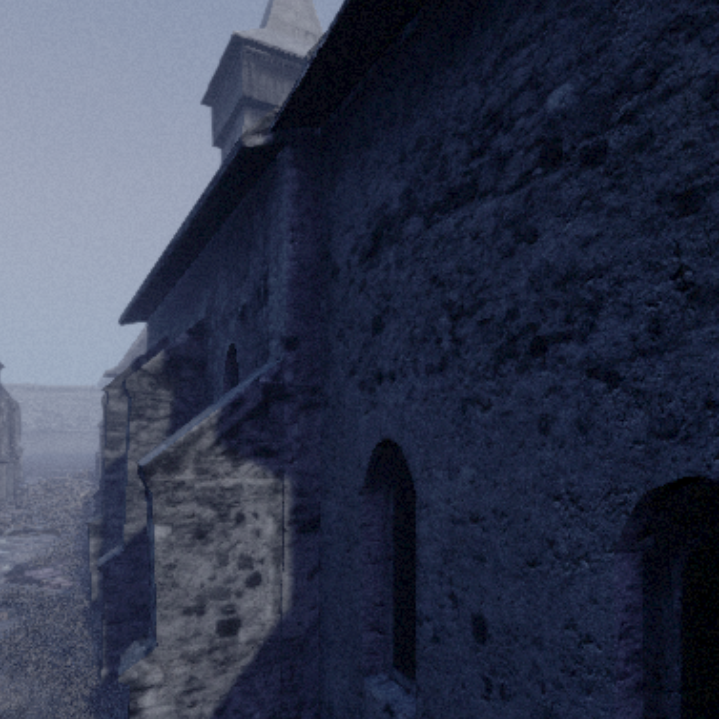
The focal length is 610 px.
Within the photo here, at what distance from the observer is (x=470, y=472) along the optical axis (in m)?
3.78

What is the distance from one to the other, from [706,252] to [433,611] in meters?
2.94

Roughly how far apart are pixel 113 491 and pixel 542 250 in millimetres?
12427

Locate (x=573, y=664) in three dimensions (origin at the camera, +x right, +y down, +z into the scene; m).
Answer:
(1.08, 1.55, 2.82)

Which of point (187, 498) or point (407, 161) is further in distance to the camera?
point (187, 498)

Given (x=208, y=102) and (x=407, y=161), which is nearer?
(x=407, y=161)

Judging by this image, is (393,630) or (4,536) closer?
(393,630)

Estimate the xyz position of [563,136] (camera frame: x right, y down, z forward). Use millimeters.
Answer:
(1072, -1140, 3197)

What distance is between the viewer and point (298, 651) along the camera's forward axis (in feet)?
19.8

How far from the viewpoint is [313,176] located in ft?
21.6

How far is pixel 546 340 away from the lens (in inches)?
126

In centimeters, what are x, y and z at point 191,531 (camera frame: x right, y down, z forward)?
(-154, 164, 583)

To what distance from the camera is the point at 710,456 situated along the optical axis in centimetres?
224

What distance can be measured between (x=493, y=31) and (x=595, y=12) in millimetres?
926

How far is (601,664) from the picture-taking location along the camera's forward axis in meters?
2.65

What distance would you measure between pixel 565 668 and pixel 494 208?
2.63 meters

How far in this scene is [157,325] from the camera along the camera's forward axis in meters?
16.3

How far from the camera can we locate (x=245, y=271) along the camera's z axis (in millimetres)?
7958

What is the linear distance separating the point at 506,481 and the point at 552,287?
44.6 inches

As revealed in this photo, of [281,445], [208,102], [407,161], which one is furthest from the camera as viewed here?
[208,102]

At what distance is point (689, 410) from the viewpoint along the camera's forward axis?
235 centimetres

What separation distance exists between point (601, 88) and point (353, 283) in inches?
119

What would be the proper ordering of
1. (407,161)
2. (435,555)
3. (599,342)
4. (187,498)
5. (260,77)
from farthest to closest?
(260,77), (187,498), (407,161), (435,555), (599,342)
